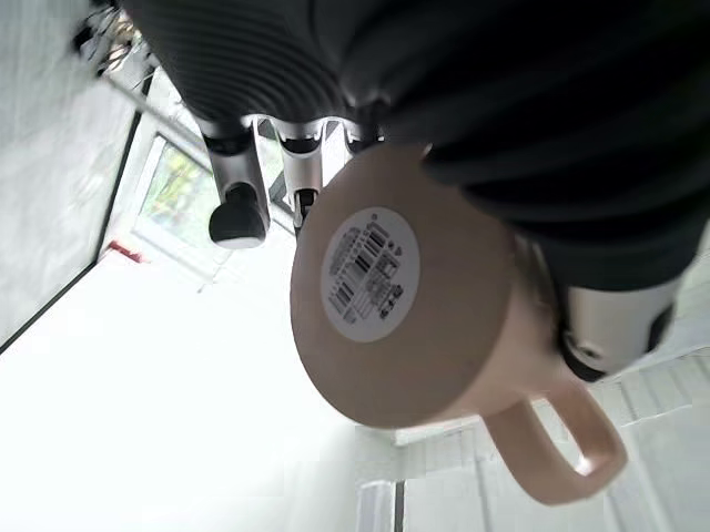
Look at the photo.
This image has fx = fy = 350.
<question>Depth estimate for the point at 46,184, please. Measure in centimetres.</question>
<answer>153.0</answer>
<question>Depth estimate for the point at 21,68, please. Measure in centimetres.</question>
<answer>103.9</answer>
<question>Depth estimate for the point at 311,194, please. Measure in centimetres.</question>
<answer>15.4</answer>
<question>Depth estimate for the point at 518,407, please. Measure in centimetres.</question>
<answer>9.1</answer>
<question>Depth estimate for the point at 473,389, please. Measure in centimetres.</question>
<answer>7.5</answer>
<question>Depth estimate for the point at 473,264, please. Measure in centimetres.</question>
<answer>7.5</answer>
